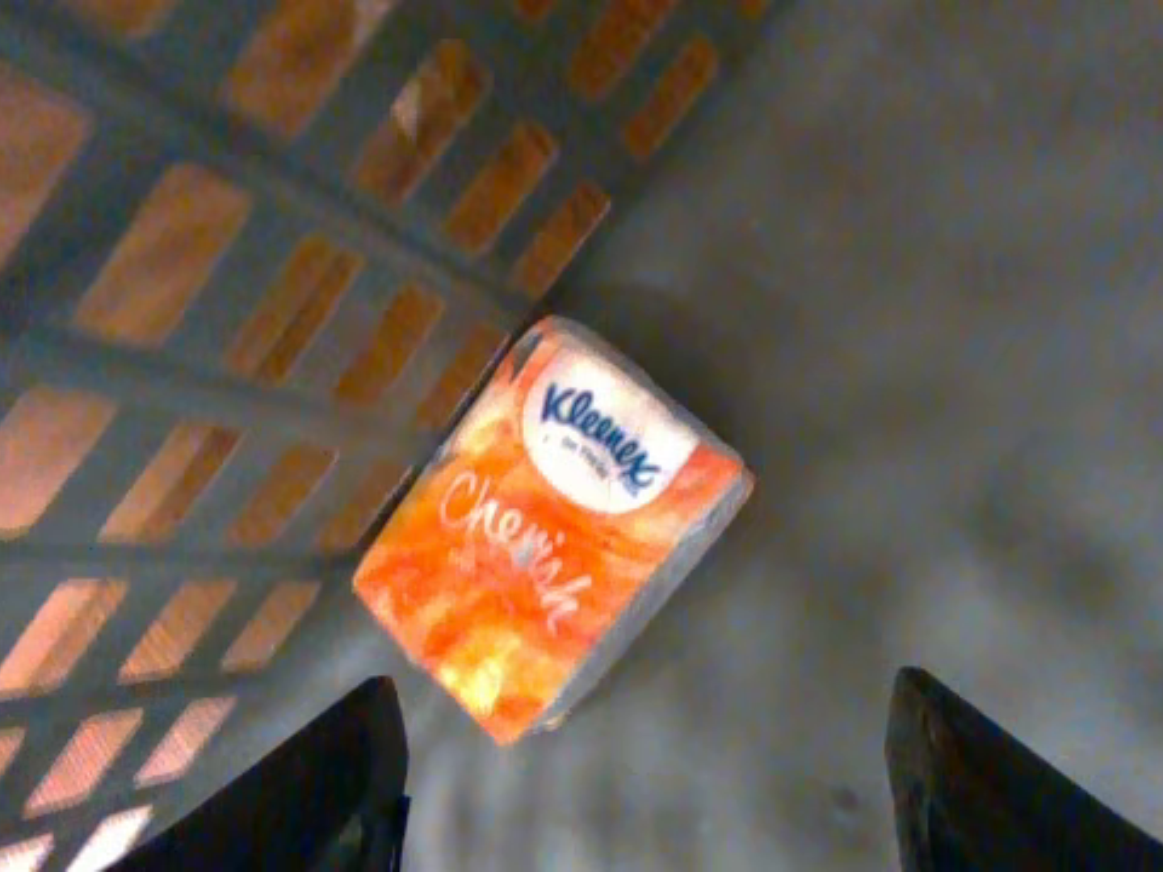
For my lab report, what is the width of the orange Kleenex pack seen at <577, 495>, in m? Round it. About 0.08 meters across.
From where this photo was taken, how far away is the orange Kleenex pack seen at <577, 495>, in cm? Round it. Roughly 16 centimeters from the viewpoint.
